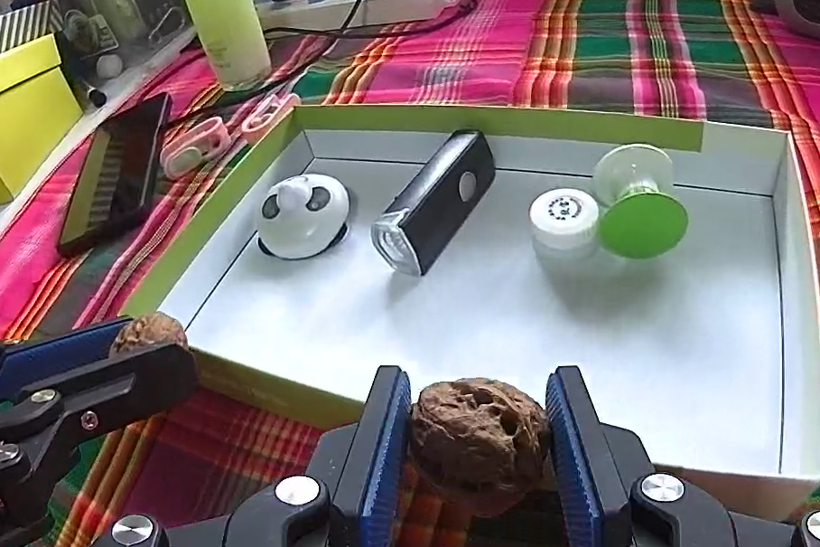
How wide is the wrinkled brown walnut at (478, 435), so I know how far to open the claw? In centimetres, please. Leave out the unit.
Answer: 2.7
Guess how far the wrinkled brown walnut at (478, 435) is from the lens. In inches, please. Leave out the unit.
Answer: 4.0
